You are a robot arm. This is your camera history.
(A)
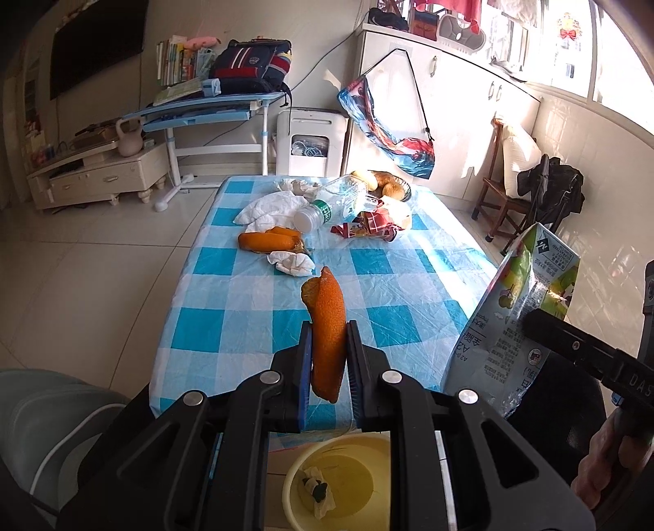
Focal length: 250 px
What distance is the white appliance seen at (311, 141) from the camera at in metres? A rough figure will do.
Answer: 1.21 metres.
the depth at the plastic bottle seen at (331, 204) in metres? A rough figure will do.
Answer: 0.39 metres.
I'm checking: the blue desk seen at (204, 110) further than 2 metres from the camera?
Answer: No.
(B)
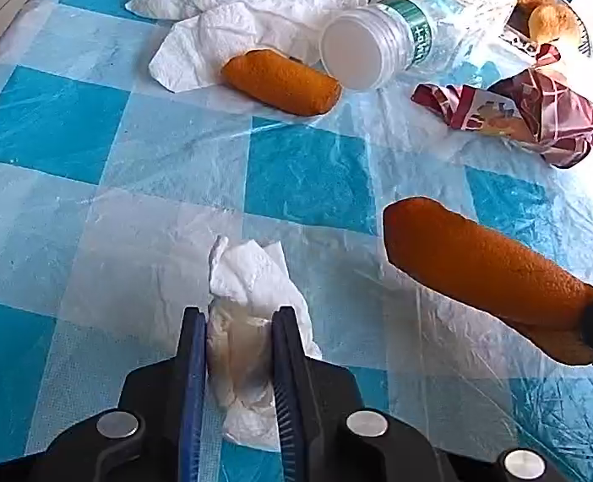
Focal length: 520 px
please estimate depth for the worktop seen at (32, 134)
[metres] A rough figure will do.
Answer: 0.18 metres.
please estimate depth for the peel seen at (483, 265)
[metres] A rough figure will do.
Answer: 0.17 metres.
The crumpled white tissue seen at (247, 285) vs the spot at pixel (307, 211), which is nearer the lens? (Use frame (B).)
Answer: The crumpled white tissue seen at (247, 285).
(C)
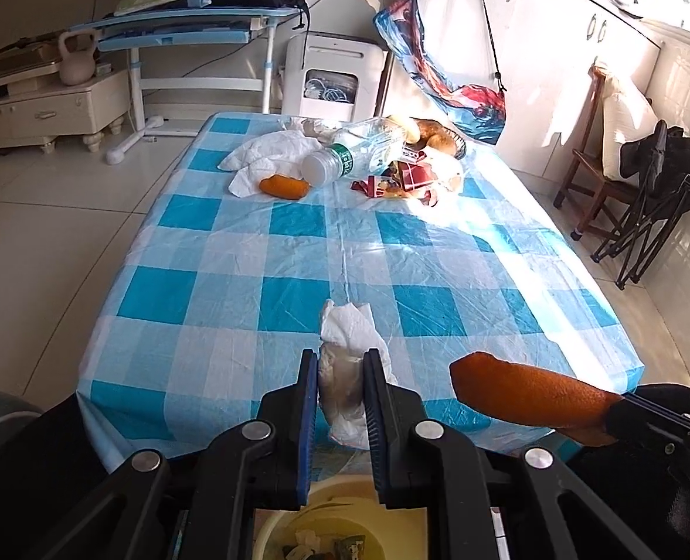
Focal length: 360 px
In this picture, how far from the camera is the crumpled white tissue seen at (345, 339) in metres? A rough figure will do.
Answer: 0.12 metres.
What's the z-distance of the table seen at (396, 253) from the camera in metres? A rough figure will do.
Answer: 0.34 metres.
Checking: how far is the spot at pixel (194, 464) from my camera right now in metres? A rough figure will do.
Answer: 0.07 metres.
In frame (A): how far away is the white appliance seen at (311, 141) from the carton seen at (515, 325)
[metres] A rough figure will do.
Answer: 1.30 metres.
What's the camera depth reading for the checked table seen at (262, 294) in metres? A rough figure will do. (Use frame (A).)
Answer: 0.29 metres.
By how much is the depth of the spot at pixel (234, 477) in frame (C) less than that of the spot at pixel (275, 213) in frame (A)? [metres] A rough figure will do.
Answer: 0.32 metres.
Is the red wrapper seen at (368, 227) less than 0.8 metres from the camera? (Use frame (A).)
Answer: Yes.
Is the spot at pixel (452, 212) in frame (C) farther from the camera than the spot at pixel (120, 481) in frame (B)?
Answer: Yes.
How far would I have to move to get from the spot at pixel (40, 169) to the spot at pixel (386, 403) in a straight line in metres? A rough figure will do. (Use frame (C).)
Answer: 1.69 metres.
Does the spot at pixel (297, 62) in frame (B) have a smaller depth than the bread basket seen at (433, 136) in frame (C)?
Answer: Yes.
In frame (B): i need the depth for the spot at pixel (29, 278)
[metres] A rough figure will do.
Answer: 0.15 metres.
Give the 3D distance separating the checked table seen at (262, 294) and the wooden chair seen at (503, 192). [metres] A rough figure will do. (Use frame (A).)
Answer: 1.43 metres.
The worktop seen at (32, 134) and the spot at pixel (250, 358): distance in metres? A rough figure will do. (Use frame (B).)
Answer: 0.13 metres.
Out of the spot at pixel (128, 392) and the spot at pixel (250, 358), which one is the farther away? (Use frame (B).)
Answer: The spot at pixel (250, 358).
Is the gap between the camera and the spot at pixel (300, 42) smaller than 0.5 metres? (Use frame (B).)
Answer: Yes.
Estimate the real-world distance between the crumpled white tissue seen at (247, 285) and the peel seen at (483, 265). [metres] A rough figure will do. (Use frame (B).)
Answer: 0.09 metres.
